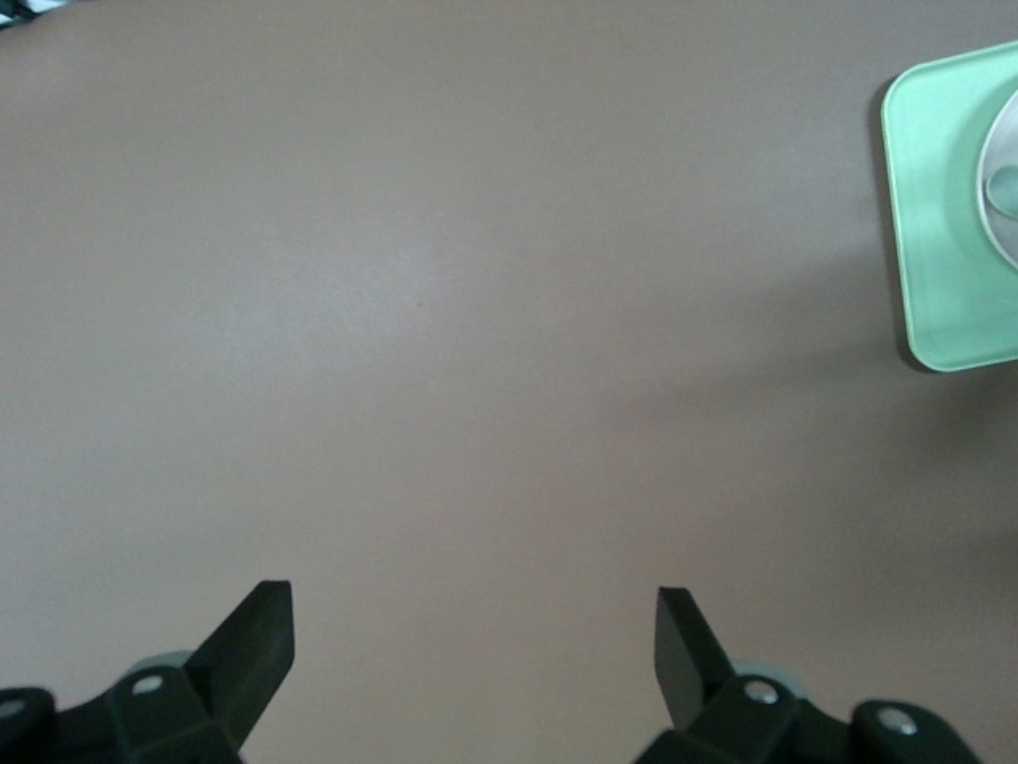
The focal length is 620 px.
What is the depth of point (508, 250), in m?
0.571
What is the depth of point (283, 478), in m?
0.622
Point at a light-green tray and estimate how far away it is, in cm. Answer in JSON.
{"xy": [942, 107], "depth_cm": 52.1}
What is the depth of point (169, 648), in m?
0.661
